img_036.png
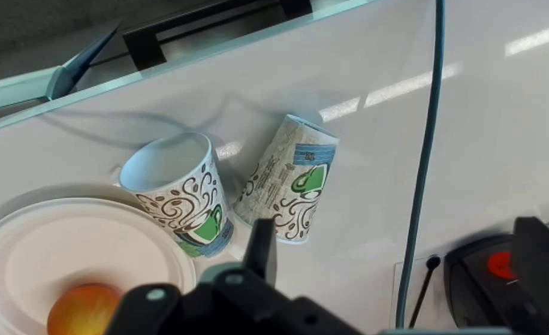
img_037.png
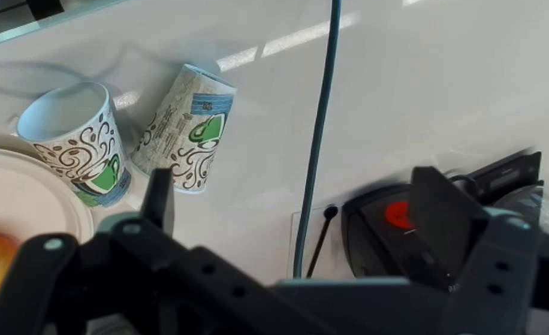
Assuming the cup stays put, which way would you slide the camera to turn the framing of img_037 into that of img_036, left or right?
left
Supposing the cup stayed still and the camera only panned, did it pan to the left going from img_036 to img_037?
no
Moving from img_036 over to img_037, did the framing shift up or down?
down
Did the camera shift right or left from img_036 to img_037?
right
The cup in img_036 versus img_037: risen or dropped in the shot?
dropped
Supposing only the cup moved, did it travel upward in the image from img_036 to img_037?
yes
